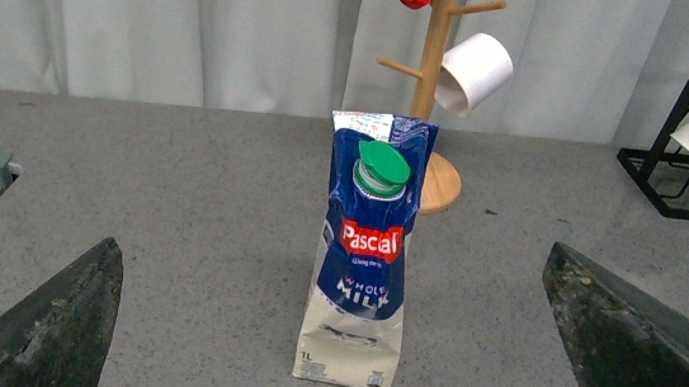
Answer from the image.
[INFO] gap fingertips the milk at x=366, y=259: 7.4 inches
